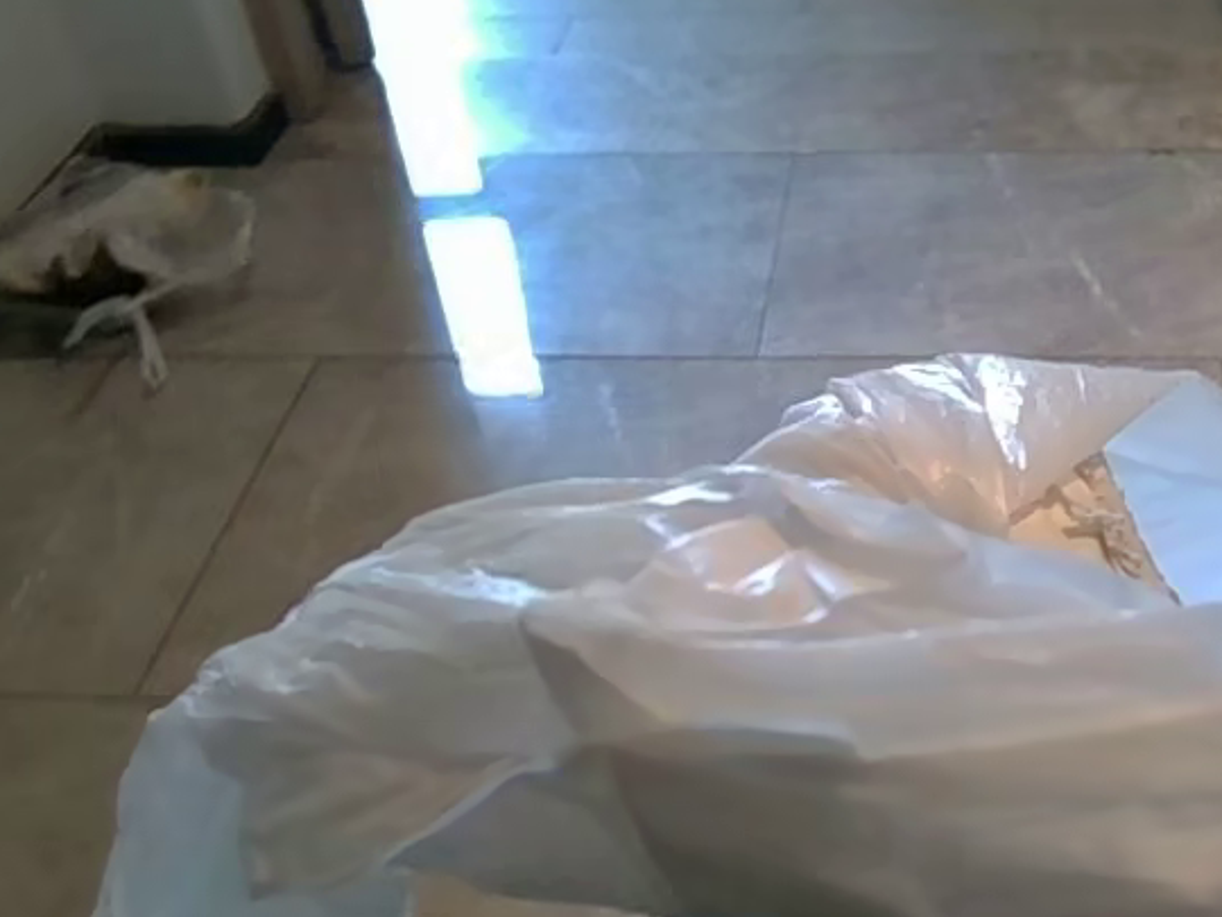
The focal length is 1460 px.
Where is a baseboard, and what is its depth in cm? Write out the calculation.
Pixel: (268, 125)
Edge pixels: (109, 158), (289, 124)
Apparent span = sqrt((289 - 109)**2 + (158 - 124)**2) = 183 px
Real span ~ 20.4 cm
Distance = focal length * real span / apparent span = 1460 * 20.4 / 183 = 162.8 cm
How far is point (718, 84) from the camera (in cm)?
174.2
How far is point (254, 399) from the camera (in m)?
1.323
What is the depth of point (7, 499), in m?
1.238
